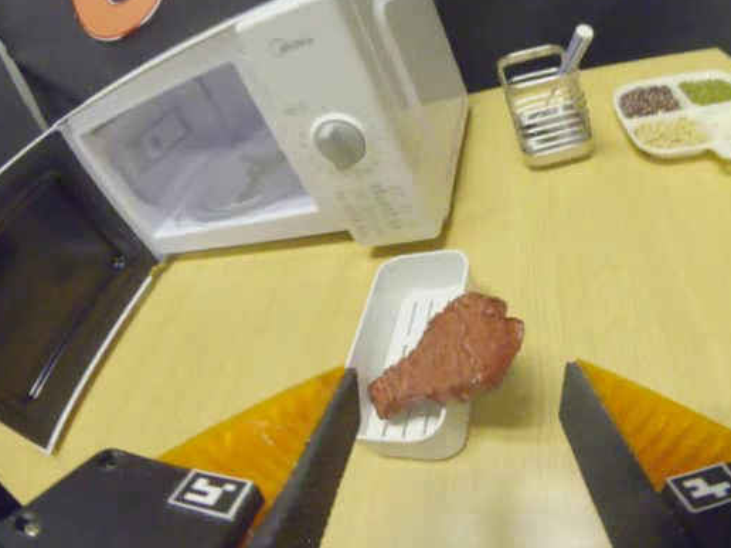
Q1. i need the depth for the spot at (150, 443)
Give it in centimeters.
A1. 35.8 cm.

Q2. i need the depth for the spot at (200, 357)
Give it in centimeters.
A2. 41.9 cm.

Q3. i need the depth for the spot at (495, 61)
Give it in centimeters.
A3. 64.2 cm.

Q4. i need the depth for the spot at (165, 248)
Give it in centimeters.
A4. 56.9 cm.

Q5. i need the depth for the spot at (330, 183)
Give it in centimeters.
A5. 36.4 cm.

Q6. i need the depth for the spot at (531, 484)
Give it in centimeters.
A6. 21.7 cm.

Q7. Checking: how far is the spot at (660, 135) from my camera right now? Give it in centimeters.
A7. 35.7 cm.

